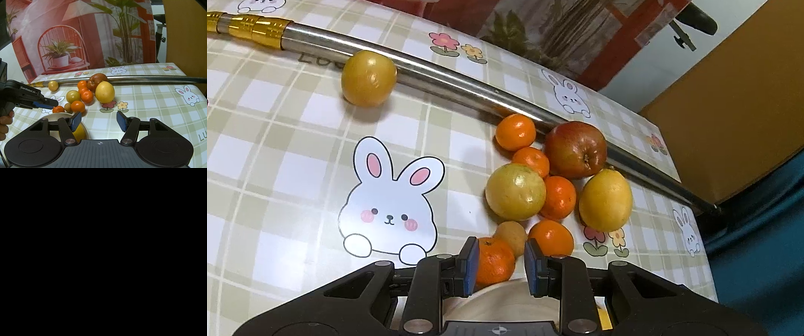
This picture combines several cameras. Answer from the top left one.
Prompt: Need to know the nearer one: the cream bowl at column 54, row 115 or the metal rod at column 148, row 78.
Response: the cream bowl

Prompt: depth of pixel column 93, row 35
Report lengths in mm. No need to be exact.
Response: 572 millimetres

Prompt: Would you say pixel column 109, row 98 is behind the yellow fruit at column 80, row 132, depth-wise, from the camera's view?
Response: yes

